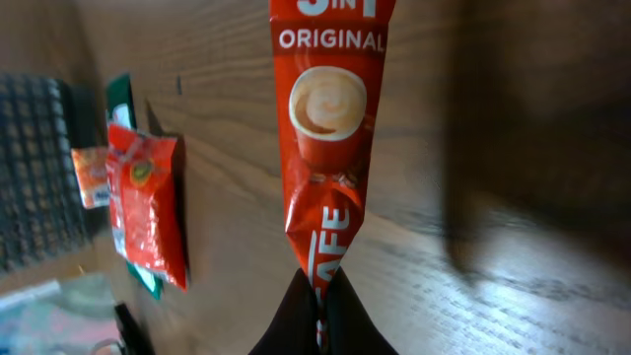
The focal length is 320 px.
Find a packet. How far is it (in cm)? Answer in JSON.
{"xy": [145, 230], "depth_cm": 30.5}
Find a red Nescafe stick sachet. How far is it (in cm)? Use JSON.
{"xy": [329, 33], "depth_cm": 6.7}
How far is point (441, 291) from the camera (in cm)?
12.0
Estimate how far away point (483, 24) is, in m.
0.094
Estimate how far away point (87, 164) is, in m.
0.405
